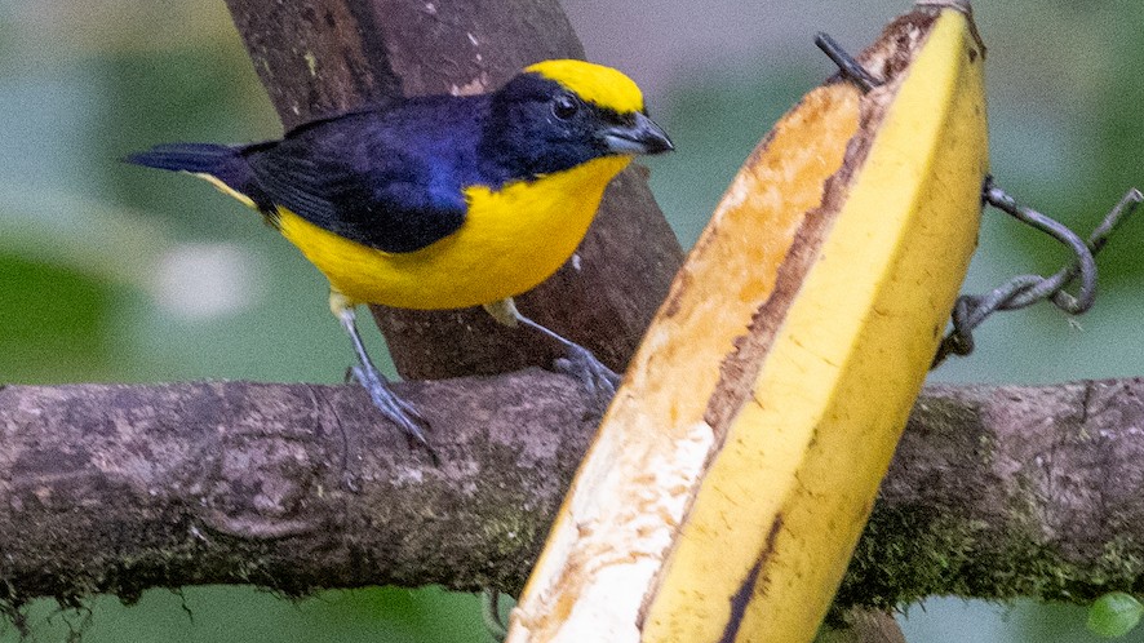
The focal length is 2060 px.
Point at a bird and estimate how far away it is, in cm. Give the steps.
Position in the image: (442, 199)
Opposite edges: (131, 162), (669, 147)
Span in pixels = sqrt((669 - 131)^2 + (162 - 147)^2) = 538 px
Physical span: about 10.3 cm
Depth = focal length * physical span / span in pixels = 2060 * 10.3 / 538 = 39.4 cm
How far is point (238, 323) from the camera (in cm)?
44.4
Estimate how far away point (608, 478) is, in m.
0.325
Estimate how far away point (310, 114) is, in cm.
40.0
